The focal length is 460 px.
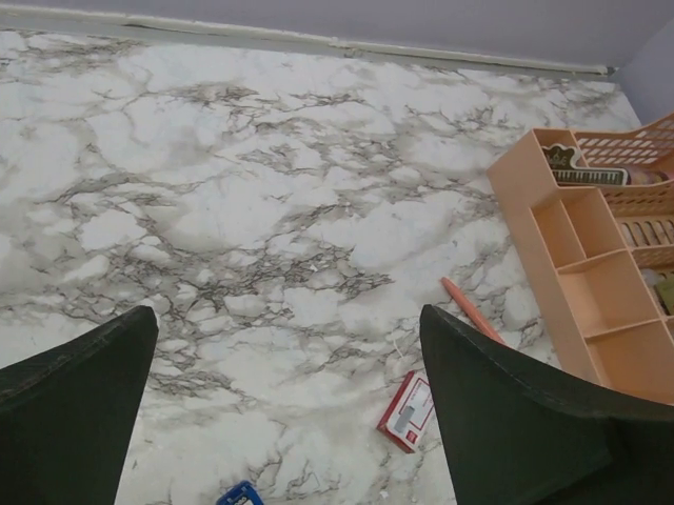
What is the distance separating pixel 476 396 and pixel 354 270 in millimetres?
391

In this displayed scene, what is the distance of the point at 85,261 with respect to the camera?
400 mm

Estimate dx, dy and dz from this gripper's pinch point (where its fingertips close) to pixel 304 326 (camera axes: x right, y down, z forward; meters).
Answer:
(-0.015, 0.052, 0.299)

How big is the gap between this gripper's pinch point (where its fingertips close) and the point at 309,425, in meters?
0.295

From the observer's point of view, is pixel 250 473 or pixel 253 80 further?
pixel 253 80

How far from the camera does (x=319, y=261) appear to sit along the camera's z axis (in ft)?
1.584

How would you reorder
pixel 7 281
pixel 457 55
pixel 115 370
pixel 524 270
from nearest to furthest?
pixel 115 370
pixel 7 281
pixel 524 270
pixel 457 55

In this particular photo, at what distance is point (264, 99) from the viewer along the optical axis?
21.66 inches

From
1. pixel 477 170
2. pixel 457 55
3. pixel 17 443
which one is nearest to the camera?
pixel 17 443

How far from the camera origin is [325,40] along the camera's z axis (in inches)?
24.87

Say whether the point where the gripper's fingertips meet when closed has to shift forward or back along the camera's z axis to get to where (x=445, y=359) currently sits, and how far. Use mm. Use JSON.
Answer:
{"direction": "back", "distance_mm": 24}

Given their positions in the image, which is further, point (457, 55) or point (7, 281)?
point (457, 55)

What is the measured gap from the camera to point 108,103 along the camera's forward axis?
0.475 m

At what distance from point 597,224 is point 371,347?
0.308 metres

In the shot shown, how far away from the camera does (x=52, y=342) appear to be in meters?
0.364

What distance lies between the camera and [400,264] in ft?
1.695

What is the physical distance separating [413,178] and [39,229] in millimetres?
414

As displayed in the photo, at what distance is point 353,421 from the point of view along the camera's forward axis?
42.6 centimetres

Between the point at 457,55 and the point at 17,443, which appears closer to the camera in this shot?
the point at 17,443

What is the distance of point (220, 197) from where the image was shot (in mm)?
475

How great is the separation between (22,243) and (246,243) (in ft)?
0.665

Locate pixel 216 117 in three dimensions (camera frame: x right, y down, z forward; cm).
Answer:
(-13.8, -15.5, 51.5)

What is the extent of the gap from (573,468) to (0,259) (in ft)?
1.478

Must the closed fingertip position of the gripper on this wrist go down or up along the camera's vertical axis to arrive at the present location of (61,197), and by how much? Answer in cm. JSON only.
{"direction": "up", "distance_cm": 7.3}

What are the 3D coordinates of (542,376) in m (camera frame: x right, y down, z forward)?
(0.040, 0.024, 0.090)

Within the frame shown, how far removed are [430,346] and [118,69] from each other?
50.7cm

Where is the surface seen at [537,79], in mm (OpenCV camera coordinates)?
(325, -281, 761)
